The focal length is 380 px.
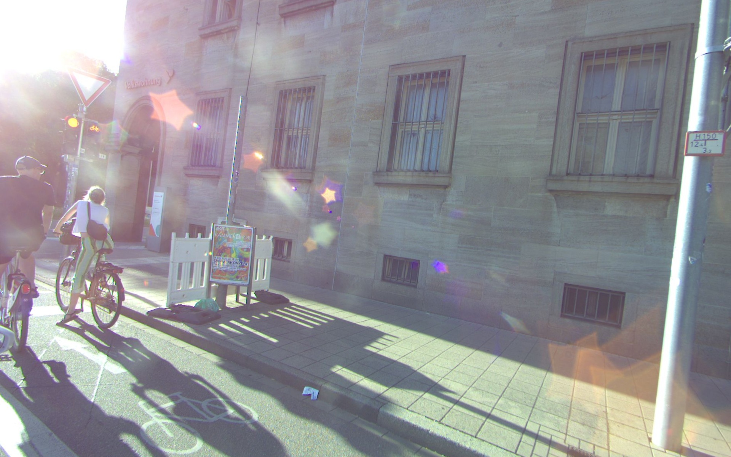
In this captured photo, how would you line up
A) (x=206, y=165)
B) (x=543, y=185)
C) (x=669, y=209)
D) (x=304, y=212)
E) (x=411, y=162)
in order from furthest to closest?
(x=206, y=165)
(x=304, y=212)
(x=411, y=162)
(x=543, y=185)
(x=669, y=209)

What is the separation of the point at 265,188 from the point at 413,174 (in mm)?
4158

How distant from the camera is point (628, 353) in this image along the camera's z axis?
5535 mm

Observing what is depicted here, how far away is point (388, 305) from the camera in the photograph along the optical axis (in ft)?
24.6

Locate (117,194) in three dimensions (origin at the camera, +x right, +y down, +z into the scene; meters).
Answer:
(-9.04, -1.54, 13.63)

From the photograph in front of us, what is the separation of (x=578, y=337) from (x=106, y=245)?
6.89 meters

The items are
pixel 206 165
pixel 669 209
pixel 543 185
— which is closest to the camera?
pixel 669 209

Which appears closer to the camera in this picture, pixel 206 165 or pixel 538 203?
pixel 538 203

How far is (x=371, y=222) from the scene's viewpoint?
7958 millimetres

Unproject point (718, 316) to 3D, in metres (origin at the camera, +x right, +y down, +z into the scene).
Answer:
(4.66, 0.99, 4.98)

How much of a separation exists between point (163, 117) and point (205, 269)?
8.86 meters

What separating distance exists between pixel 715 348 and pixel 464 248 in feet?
12.0

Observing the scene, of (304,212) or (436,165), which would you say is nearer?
(436,165)

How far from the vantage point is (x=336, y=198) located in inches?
334

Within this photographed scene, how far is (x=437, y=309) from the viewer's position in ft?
23.2

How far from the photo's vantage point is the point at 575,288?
19.7ft

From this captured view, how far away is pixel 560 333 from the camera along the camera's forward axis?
19.7 feet

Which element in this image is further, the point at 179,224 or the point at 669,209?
the point at 179,224

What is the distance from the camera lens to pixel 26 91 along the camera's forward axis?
3300 centimetres

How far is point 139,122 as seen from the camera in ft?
44.9

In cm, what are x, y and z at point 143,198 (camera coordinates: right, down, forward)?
(-867, -149, 1458)

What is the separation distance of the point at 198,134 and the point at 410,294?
8216 mm

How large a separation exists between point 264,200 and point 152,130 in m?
8.10
